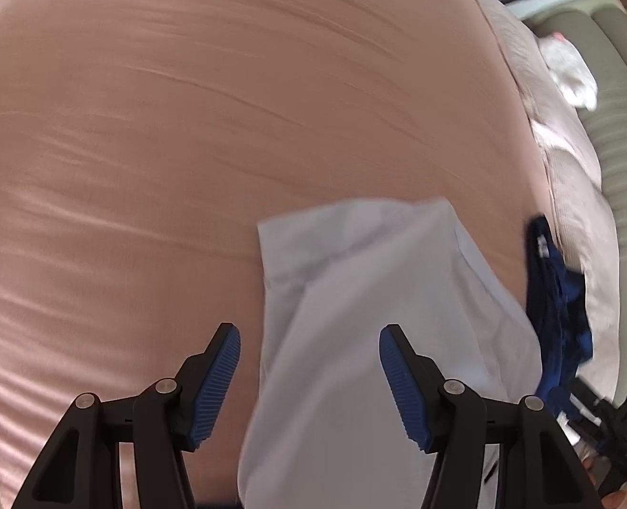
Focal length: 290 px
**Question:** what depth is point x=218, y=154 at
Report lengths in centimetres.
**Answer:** Point x=218, y=154 sits about 17.2 cm away.

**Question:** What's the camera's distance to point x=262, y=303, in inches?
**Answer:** 6.8 in from the camera.

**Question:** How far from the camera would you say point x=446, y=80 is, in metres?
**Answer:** Estimated at 0.305 m.

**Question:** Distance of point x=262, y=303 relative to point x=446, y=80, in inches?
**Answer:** 14.0 in

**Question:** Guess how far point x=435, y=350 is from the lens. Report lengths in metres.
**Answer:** It's roughly 0.207 m from the lens.

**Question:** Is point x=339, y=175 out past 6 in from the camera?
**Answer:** Yep.

